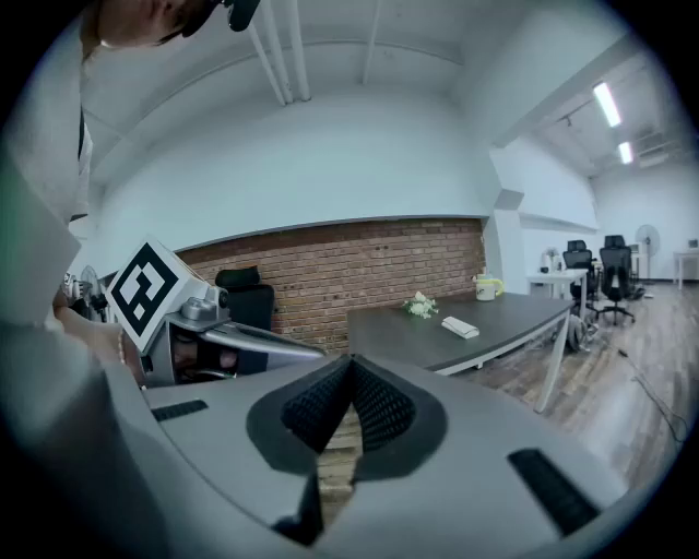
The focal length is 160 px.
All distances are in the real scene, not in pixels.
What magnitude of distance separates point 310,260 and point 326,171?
0.709m

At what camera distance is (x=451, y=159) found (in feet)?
3.957

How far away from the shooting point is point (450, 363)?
400 millimetres

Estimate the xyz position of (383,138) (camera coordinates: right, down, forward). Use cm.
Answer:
(29.0, -120.3, 116.7)

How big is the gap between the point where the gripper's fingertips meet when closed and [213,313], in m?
0.119

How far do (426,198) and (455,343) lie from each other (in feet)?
3.780

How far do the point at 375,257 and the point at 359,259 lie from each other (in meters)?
0.125

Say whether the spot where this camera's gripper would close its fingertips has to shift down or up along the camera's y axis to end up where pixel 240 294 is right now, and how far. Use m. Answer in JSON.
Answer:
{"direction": "down", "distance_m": 0.077}

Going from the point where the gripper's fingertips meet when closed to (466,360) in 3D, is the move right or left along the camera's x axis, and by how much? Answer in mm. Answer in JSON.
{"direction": "right", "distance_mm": 356}

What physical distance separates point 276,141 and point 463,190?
1.704 meters

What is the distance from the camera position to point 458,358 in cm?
40.1

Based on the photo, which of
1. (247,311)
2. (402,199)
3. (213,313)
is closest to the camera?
(213,313)

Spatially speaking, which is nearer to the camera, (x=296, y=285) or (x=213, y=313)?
(x=213, y=313)

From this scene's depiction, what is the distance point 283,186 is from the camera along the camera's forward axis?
3.732 ft

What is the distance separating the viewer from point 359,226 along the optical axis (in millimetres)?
1302

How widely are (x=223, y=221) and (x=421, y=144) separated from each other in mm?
1830

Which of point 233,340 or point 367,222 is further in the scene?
point 367,222

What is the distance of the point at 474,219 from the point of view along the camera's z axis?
53.32 inches

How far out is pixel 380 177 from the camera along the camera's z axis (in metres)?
1.173

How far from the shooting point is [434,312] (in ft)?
2.754

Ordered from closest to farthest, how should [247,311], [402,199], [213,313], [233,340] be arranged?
[233,340]
[213,313]
[247,311]
[402,199]

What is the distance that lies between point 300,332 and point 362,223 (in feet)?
3.364

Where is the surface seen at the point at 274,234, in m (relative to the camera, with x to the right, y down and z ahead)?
(-0.622, -0.352, 1.267)

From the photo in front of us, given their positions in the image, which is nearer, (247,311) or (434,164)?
(247,311)

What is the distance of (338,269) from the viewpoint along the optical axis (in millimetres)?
1300

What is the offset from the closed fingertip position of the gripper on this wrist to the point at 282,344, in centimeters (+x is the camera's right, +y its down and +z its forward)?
(-4.9, 0.2, 1.8)

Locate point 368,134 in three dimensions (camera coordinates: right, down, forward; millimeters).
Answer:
(157, -1226, 1160)
